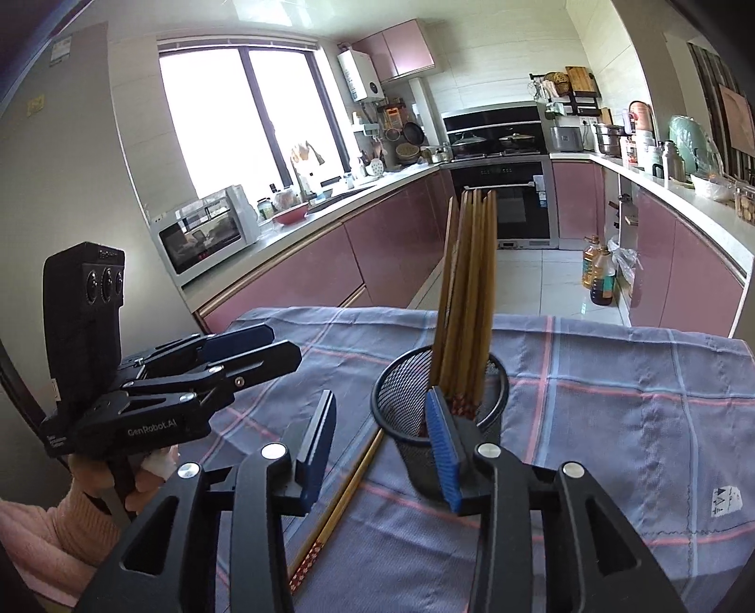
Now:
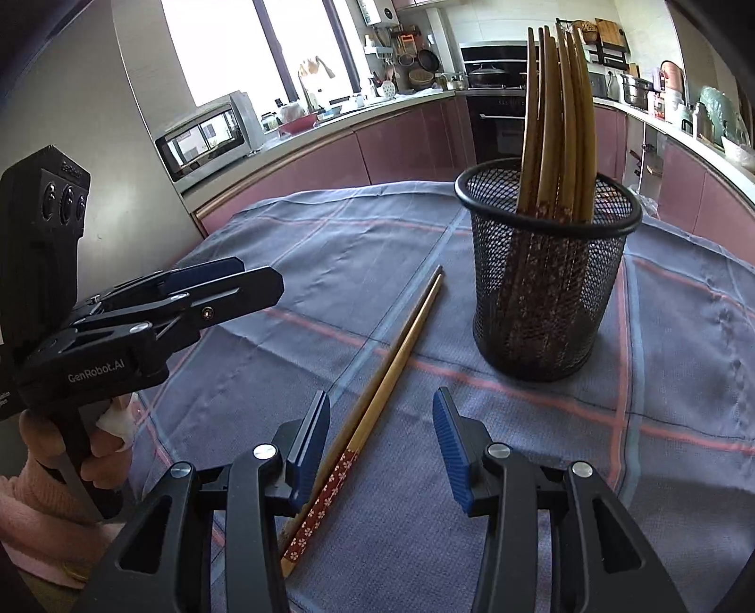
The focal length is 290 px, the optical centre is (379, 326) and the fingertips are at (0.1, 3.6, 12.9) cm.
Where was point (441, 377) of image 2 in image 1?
[380, 497]
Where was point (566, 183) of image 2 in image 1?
[462, 367]
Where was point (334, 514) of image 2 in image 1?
[308, 579]
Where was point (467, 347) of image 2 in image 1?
[400, 475]
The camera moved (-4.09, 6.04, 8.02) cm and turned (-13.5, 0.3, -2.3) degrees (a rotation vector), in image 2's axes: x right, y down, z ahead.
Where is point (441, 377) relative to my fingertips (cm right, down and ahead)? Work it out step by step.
Match in image 1: (380, 497)
Lens distortion: large, but it mostly cancels out here
Without the rotation = (380, 497) rotated by (13.5, -0.3, 2.3) degrees = (374, 415)
Shift in x = 374 - 441 = -67 px
Pixels from centre = 374 - 379 = -5 px
Depth = (focal length * move right - pixels from centre * move ahead) / shift = (290 * (-4.09) - (-5) * 8.02) / (-67) = (-1186.1 - (-40.1)) / (-67) = -1146 / (-67) = 17.1 cm
Right of the camera = (x - centre x) * depth / focal length = (441 - 379) * 17.1 / 290 = 3.7 cm
Down from the camera = (y - centre y) * depth / focal length = (377 - 326) * 17.1 / 290 = 3.0 cm
From the fingertips = (right, down, depth) - fingertips = (3.7, 3.0, 17.1) - (0.1, 3.6, 12.9) = (3.6, -0.6, 4.2) cm
Would the fingertips close on that exact spot? no
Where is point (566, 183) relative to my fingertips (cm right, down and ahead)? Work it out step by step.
Match in image 1: (462, 367)
Lens distortion: too large to triangulate
Depth by eye ~ 11.2 cm
Right of the camera ~ 9.5 cm
Down from the camera ~ -7.3 cm
From the fingertips = (right, down, depth) - fingertips = (9.5, -7.3, 11.2) - (0.1, 3.6, 12.9) = (9.4, -10.9, -1.7) cm
Would the fingertips close on that exact spot? no
